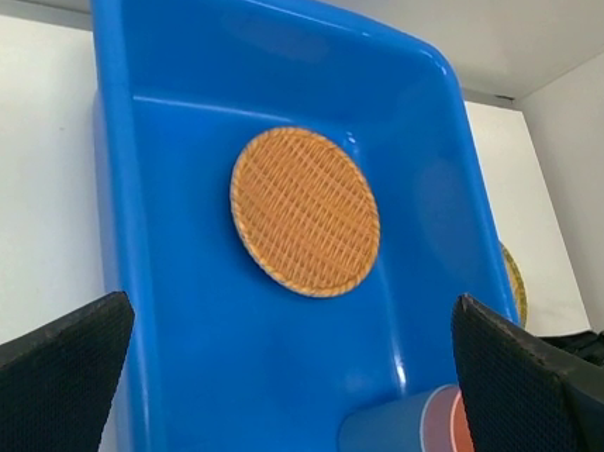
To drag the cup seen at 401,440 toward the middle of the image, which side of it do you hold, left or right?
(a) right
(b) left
(b) left
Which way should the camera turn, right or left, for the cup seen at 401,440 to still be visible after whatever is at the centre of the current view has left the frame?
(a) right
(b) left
(a) right
